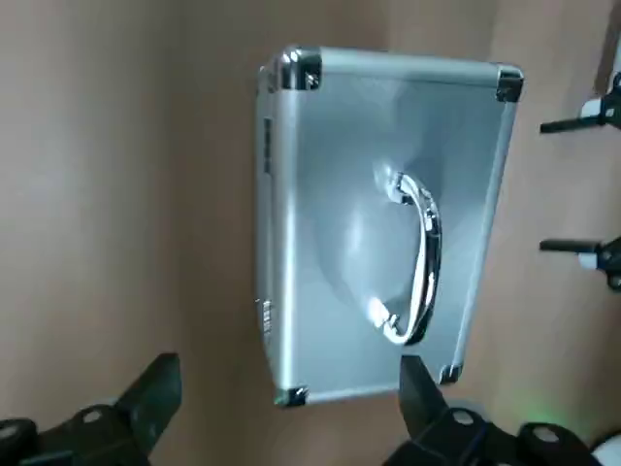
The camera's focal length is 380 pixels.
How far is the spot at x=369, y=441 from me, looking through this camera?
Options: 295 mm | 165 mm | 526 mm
526 mm
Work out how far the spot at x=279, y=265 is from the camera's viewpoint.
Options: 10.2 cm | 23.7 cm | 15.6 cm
23.7 cm
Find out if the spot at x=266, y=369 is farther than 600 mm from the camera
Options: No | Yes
No
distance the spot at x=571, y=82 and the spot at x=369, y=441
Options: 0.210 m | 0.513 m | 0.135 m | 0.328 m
0.513 m
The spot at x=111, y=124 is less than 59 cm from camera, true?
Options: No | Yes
Yes
